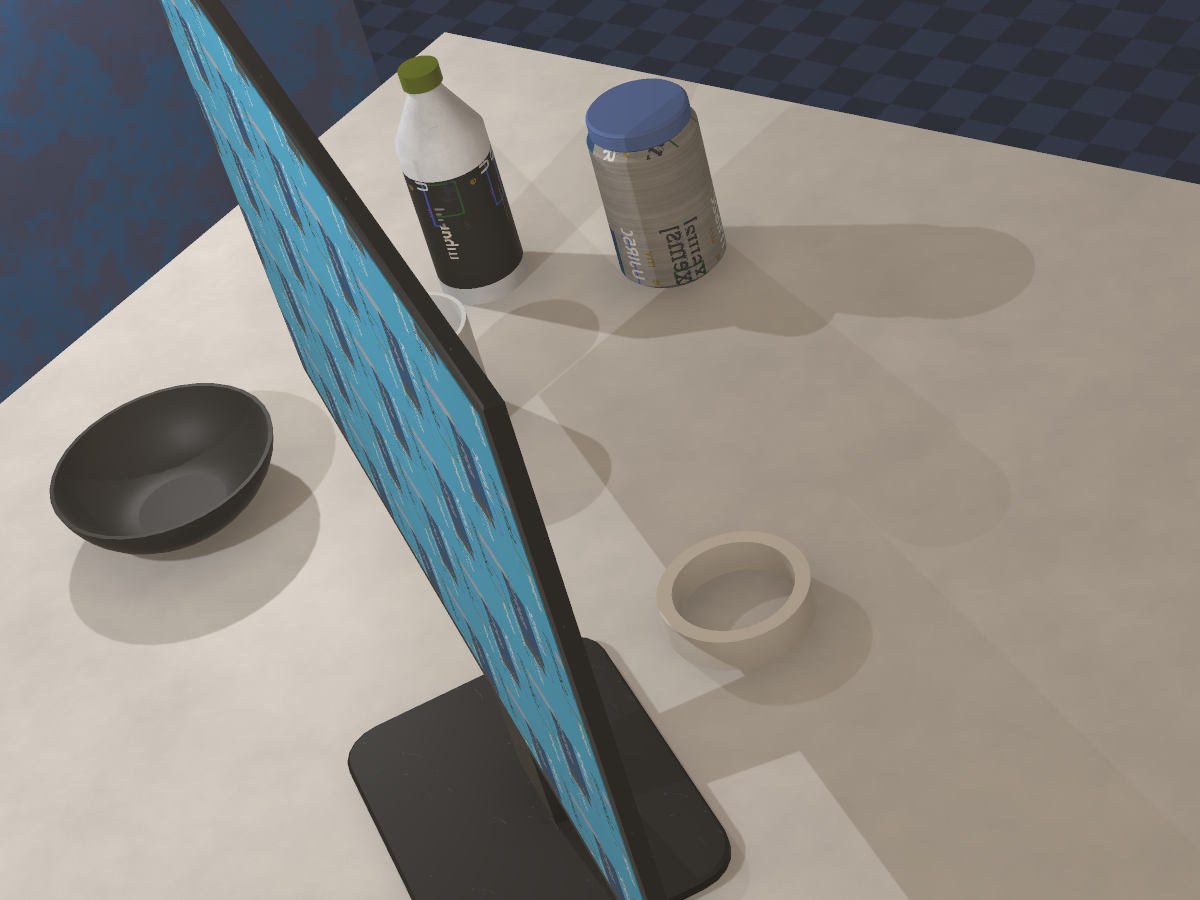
which nearer the bowl vs the monitor - The monitor.
the bottle z distance from camera - 1.6 m.
the bottle major axis length - 0.2 m.
